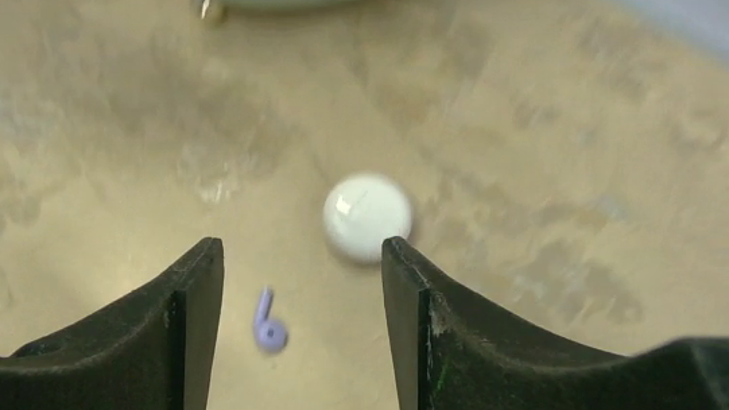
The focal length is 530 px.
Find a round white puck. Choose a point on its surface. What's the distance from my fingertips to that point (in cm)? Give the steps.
Where the fingertips would meet: pixel (302, 248), depth ≈ 15.0 cm
Round white puck: pixel (367, 215), depth ≈ 28.7 cm
Ahead = object depth - fingertip depth = 28.7 - 15.0 = 13.7 cm
Right of the fingertips ≈ 3.4 cm
Down from the fingertips ≈ -0.3 cm
Total distance = √(ahead² + right² + down²) = √(13.7² + 3.4² + (-0.3)²) = 14.1 cm
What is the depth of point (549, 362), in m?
0.063
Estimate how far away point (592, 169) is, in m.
0.315
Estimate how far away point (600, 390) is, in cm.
4.5
